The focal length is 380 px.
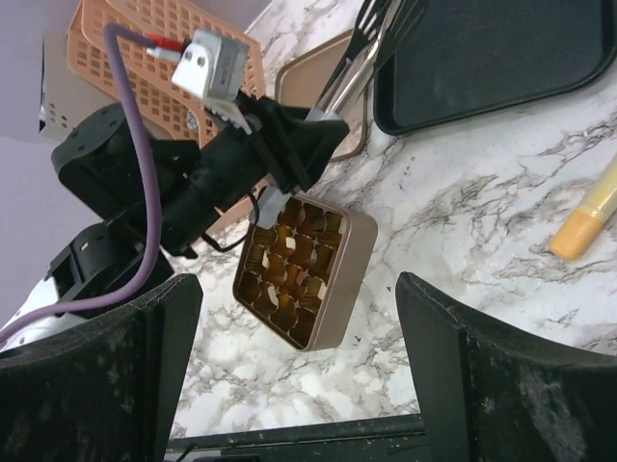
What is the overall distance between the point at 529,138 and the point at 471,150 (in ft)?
0.183

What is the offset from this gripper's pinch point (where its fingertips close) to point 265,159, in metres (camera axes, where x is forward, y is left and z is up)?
(0.176, 0.034, 0.084)

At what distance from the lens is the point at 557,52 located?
0.349m

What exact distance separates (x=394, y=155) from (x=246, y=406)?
18.19 inches

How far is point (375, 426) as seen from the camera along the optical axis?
0.445m

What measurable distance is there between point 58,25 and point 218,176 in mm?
591

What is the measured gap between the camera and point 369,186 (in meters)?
0.489

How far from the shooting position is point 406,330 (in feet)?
0.439

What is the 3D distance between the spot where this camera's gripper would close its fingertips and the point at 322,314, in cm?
31.0

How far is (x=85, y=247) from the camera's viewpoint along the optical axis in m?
0.309

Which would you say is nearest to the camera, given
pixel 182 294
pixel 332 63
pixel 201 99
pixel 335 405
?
pixel 182 294

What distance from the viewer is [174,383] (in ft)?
0.397

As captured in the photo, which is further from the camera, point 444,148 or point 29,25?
point 29,25

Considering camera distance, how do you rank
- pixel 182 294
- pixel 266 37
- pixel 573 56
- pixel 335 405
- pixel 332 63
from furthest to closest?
1. pixel 266 37
2. pixel 332 63
3. pixel 335 405
4. pixel 573 56
5. pixel 182 294

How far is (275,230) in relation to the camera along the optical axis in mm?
550

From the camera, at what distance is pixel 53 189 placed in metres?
0.905

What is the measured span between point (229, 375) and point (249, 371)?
58 mm

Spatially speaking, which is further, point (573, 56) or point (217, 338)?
point (217, 338)

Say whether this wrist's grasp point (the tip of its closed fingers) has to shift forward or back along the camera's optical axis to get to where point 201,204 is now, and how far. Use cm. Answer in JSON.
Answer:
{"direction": "forward", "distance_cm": 16.6}

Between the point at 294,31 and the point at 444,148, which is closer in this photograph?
the point at 444,148

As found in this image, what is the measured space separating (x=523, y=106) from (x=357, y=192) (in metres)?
0.212

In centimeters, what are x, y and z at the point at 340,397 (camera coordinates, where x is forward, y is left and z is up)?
(48.6, -3.8, -21.2)

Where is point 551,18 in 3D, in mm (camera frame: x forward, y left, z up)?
(356, -229, 206)

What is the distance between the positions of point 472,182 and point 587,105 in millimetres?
116

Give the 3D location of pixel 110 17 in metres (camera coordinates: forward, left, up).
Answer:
(0.586, 0.316, 0.340)

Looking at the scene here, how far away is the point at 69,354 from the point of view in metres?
0.072

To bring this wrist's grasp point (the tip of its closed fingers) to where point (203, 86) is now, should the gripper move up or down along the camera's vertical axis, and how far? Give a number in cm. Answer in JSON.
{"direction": "up", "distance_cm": 12.2}
